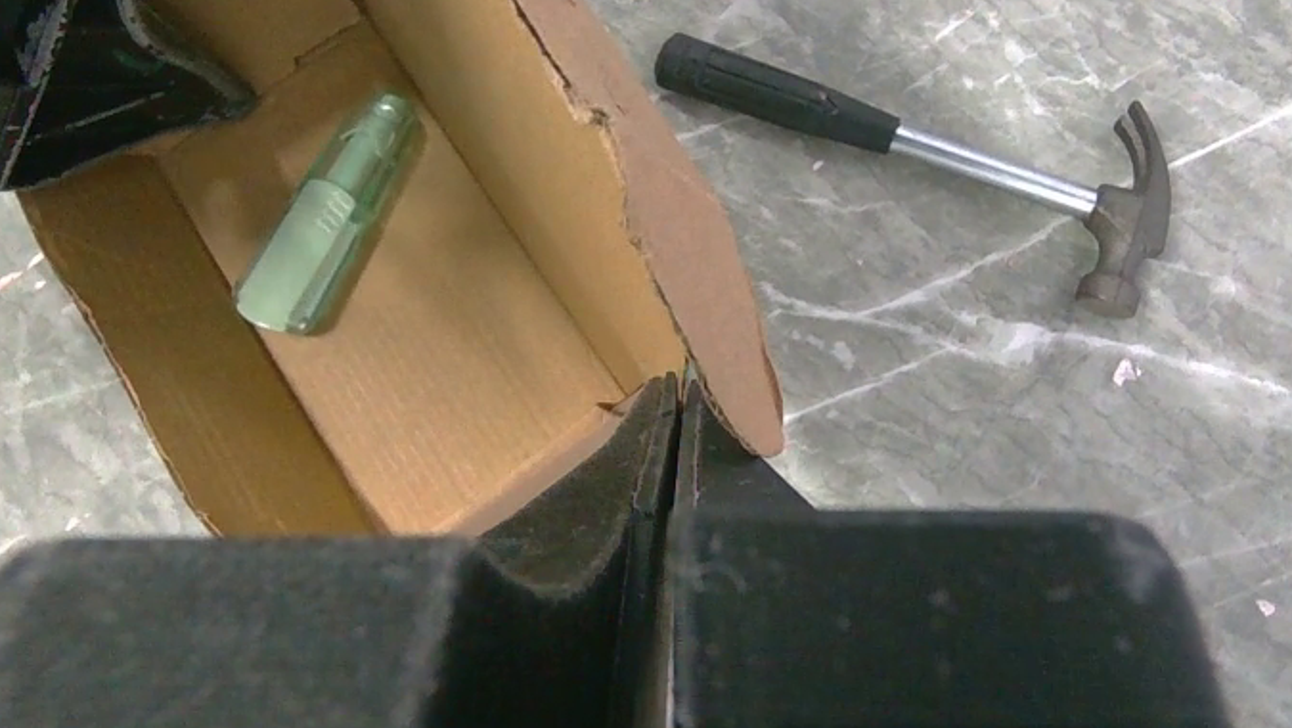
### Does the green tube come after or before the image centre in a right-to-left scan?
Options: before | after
after

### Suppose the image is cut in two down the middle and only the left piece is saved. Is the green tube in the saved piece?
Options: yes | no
yes

